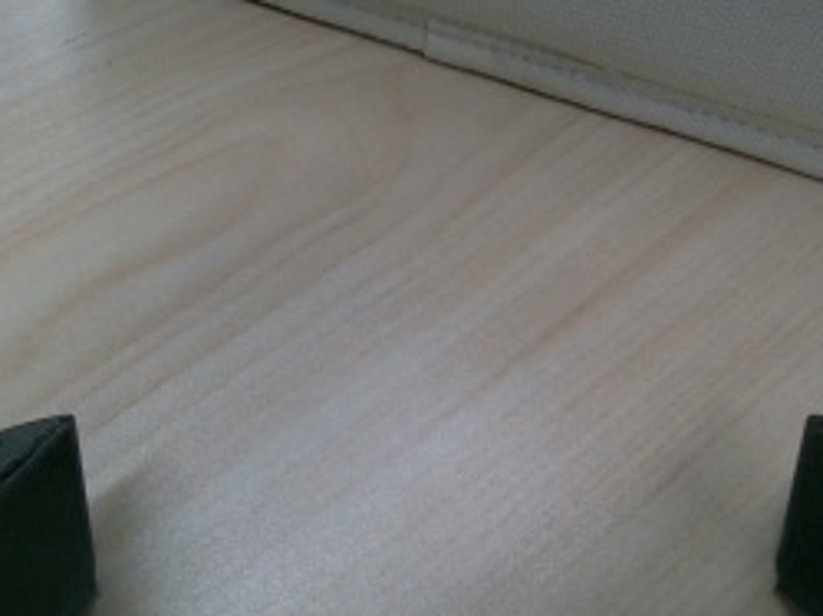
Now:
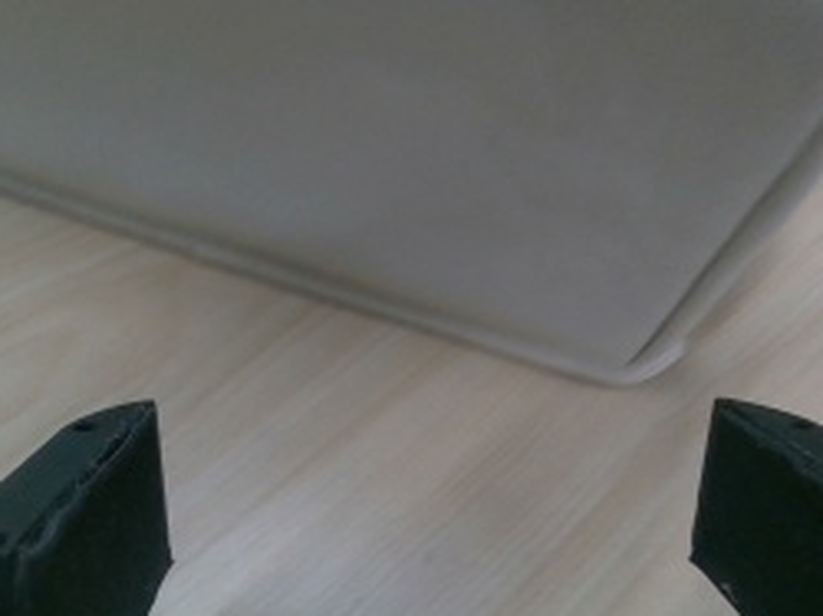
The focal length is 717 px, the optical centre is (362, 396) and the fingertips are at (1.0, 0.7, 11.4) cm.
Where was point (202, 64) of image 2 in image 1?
out of view
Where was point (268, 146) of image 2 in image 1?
out of view
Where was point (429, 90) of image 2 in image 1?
out of view
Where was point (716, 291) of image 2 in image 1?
out of view
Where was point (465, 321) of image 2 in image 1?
[790, 129]
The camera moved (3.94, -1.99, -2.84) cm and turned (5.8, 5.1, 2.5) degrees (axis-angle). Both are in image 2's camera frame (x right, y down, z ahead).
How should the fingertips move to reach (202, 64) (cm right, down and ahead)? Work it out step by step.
Match in image 1: out of view, so can't triangulate
Estimated depth ~ 13.4 cm
Right of the camera = (x - centre x) * depth / focal length = (202 - 362) * 13.4 / 717 = -3.0 cm
Down from the camera = (y - centre y) * depth / focal length = (64 - 396) * 13.4 / 717 = -6.2 cm
From the fingertips = (right, down, depth) - fingertips = (-3.0, -6.2, 13.4) - (1.0, 0.7, 11.4) = (-4.0, -6.9, 2.0) cm
If I closed now, would that point be between the fingertips? no
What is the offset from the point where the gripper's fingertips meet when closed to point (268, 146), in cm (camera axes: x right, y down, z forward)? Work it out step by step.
Match in image 1: out of view, so can't triangulate
Estimated depth ~ 14.4 cm
Right of the camera = (x - centre x) * depth / focal length = (268 - 362) * 14.4 / 717 = -1.9 cm
Down from the camera = (y - centre y) * depth / focal length = (146 - 396) * 14.4 / 717 = -5.0 cm
From the fingertips = (right, down, depth) - fingertips = (-1.9, -5.0, 14.4) - (1.0, 0.7, 11.4) = (-2.9, -5.7, 3.0) cm
If I closed now, would that point be between the fingertips? no
